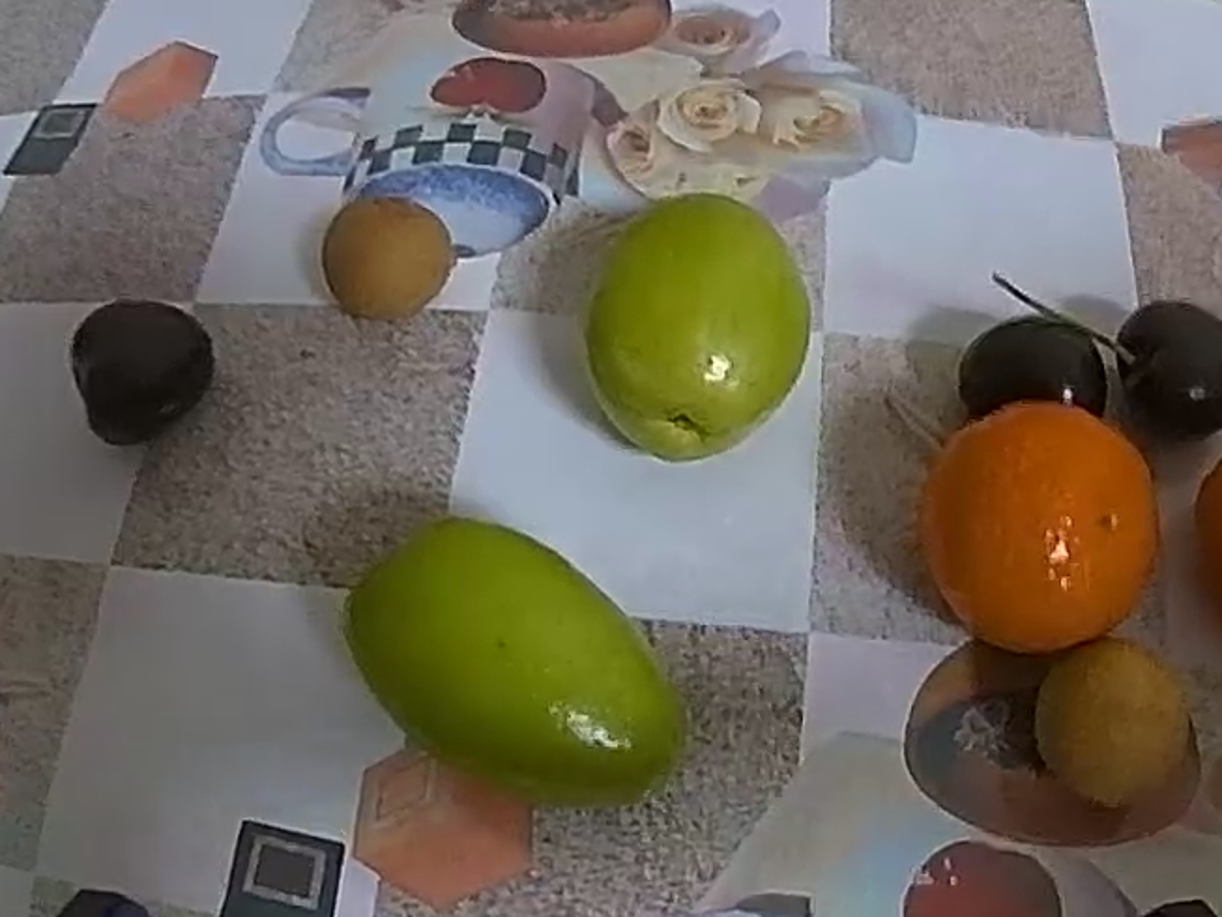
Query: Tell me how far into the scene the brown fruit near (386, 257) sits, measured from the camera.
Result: 21.0 cm from the camera.
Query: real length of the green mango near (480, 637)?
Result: It measures roughly 5.3 cm.
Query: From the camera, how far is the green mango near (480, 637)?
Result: Maybe 16.4 cm.
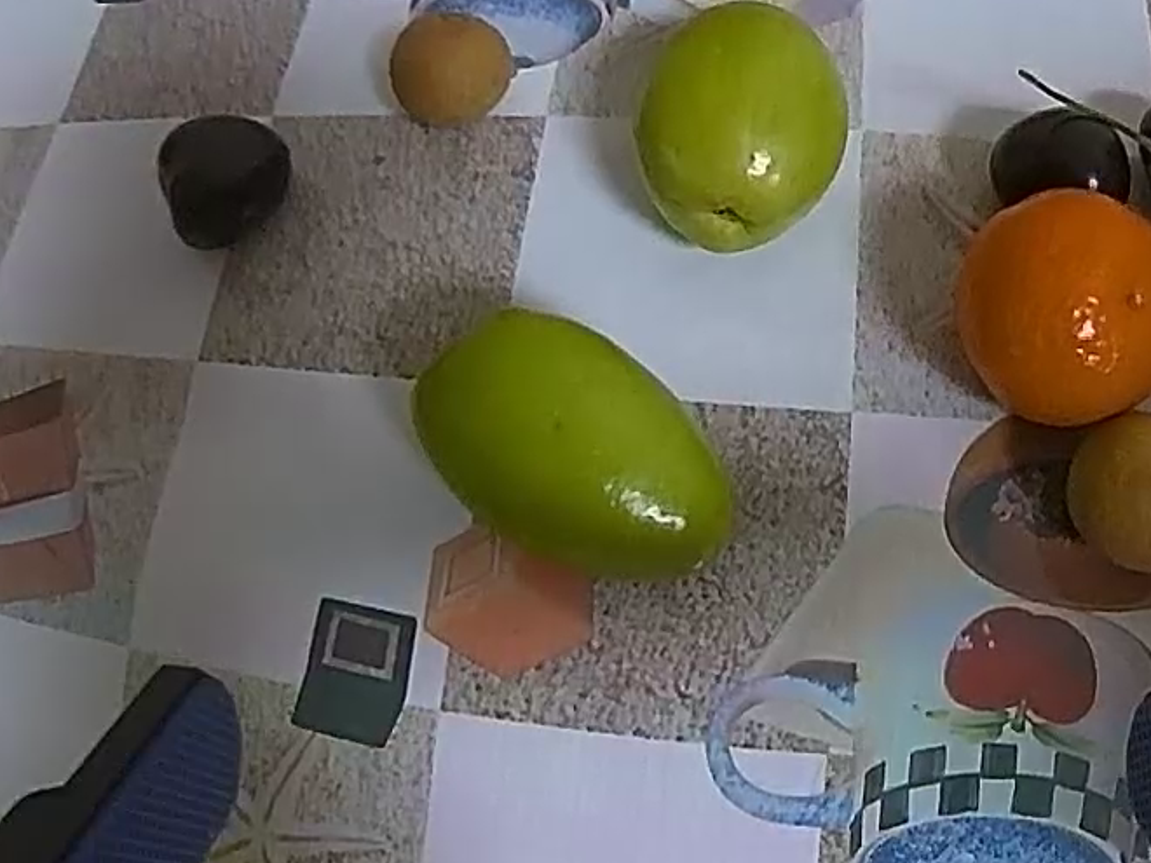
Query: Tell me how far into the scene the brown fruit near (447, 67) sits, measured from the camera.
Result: 20.8 cm from the camera.
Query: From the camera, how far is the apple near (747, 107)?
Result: Maybe 18.2 cm.
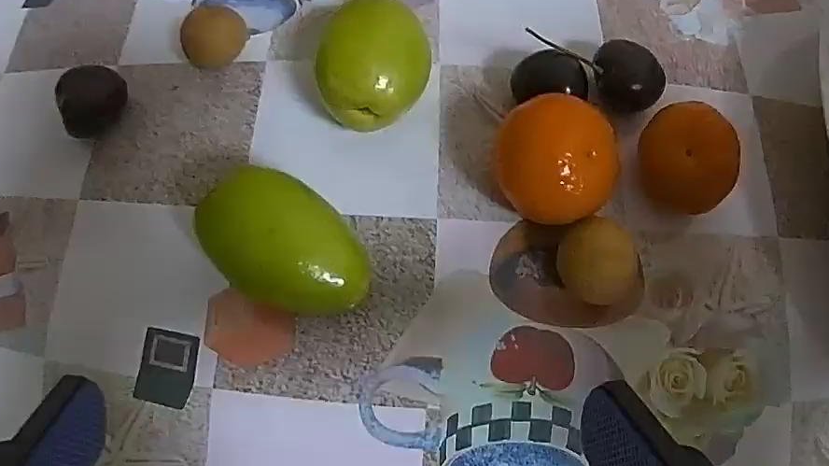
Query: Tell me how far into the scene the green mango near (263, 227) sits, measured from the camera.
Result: 15.6 cm from the camera.
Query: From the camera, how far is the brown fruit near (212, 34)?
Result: Maybe 20.1 cm.
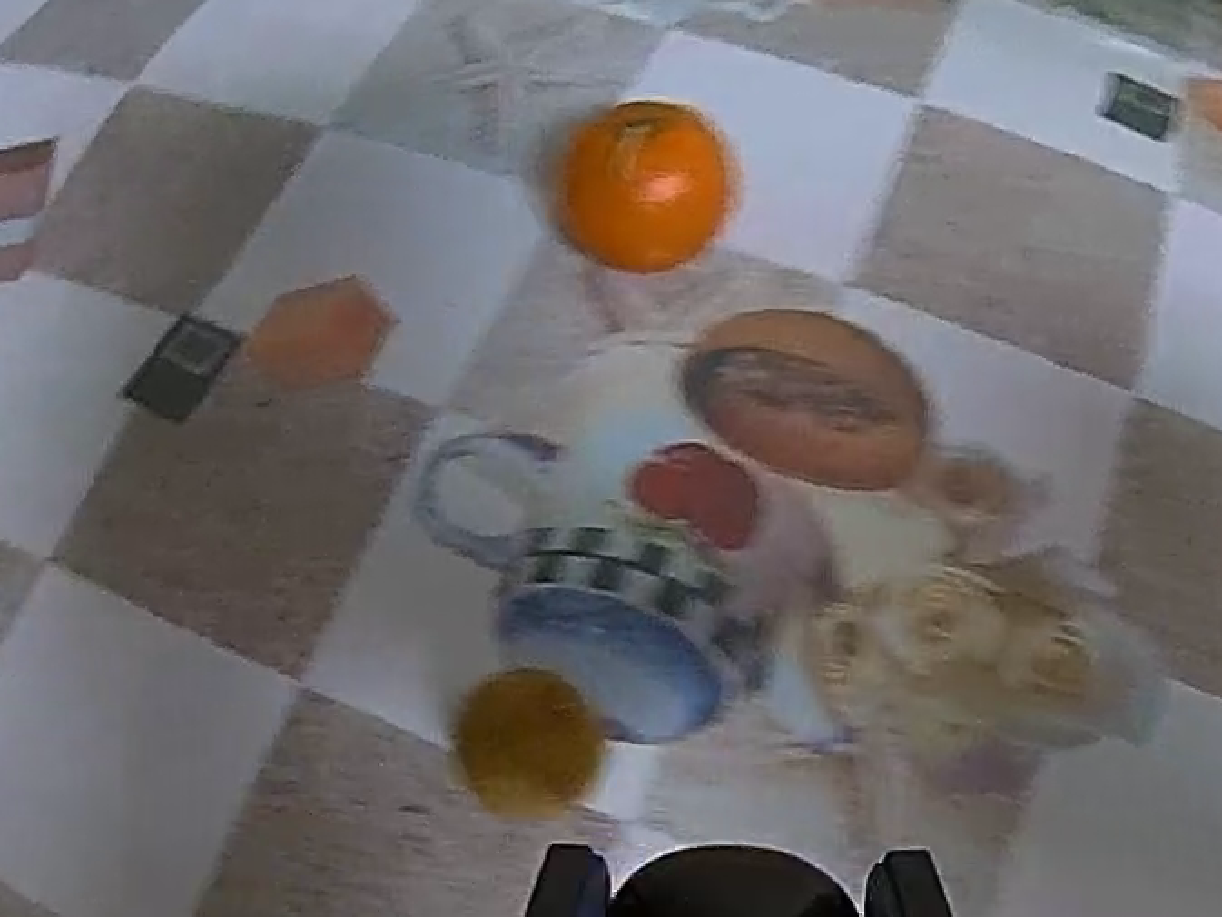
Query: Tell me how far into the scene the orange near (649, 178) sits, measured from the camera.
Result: 20.9 cm from the camera.
